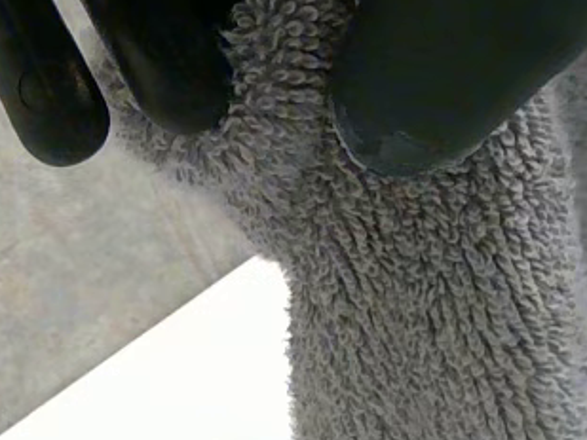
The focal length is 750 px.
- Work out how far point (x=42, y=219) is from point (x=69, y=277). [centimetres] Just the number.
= 6
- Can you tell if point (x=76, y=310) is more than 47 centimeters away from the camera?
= Yes
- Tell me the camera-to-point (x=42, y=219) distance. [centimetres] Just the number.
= 66
